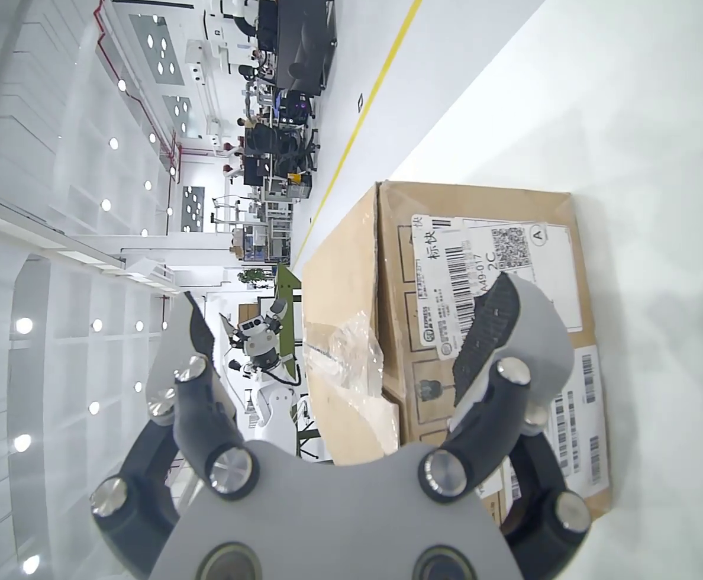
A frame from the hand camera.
Depth to the surface at x=603, y=501, please. [centimetres] Roughly is fine. Say it as you would aloud.
Nineteen centimetres.
Checking: how far is the surface at x=434, y=382 from the surface at x=603, y=501? [centimetres] Roughly is fine. Say it as you would aloud.
Seventeen centimetres.
What's the length of the vector from the surface at x=571, y=108 to the surface at x=579, y=52? [centimetres] Roughly is fine. Say it as you would aloud.
Four centimetres.
depth of the surface at x=452, y=450
[centimetres] Roughly is fine. Say it as you would aloud.
Six centimetres.
From where this photo was taken, how far away is the surface at x=434, y=382? [centimetres] Roughly is fine. Say it as you would aloud.
Fifteen centimetres.
